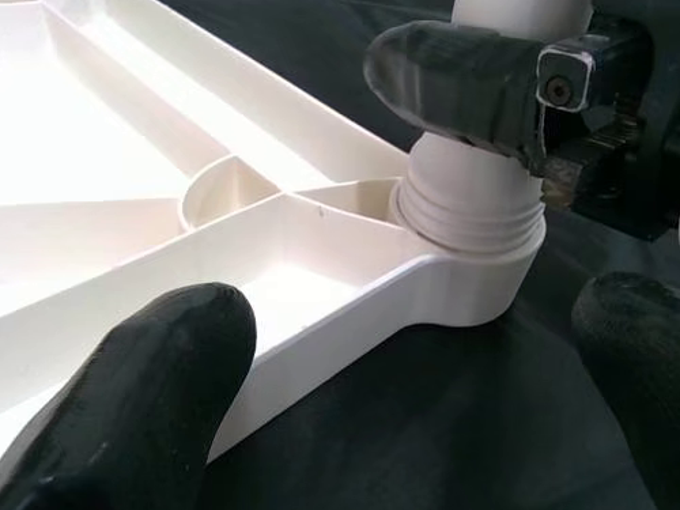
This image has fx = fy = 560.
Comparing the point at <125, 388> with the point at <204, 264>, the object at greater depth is the point at <204, 264>.
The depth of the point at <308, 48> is 12.5 inches.
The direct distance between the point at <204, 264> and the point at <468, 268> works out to 3.1 inches.
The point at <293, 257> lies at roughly 7.2 inches from the camera.
